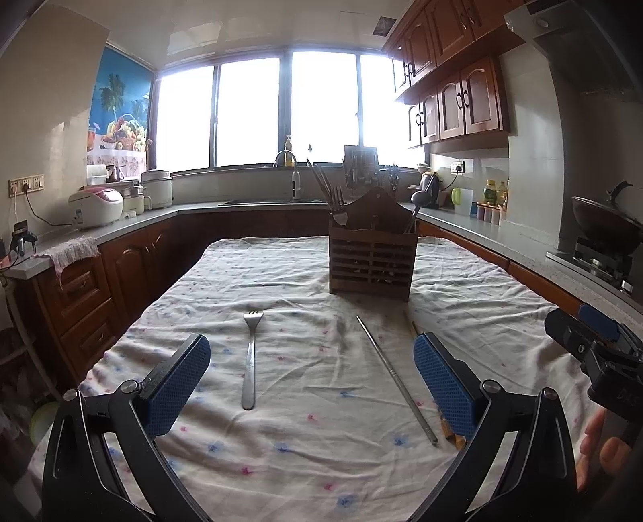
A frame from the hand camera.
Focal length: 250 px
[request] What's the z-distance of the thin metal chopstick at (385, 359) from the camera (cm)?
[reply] It's about 26.0 centimetres away.
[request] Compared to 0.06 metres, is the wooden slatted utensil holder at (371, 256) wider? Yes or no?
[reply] Yes.
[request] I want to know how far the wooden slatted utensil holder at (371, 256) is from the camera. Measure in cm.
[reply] Its depth is about 39.6 centimetres.
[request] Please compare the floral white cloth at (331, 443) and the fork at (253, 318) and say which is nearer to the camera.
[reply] The floral white cloth is closest.
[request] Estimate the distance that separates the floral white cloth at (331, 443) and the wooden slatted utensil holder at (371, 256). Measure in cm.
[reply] They're about 29.4 centimetres apart.
